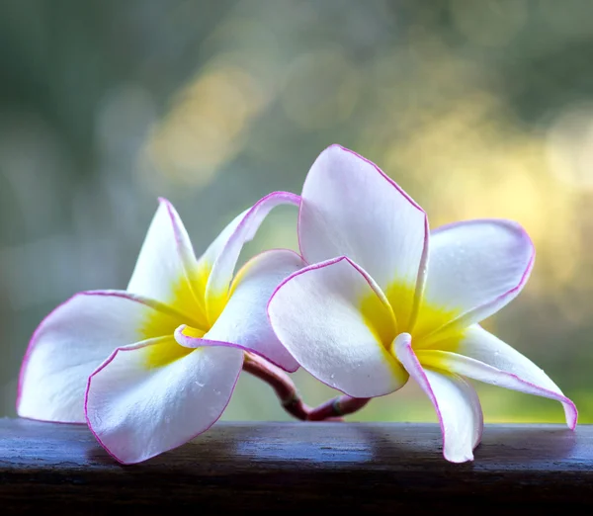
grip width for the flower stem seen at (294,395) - 5 mm
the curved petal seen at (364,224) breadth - 28 mm
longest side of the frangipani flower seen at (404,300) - 83 mm
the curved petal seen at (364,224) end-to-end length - 40 mm
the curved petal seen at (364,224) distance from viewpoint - 238 mm
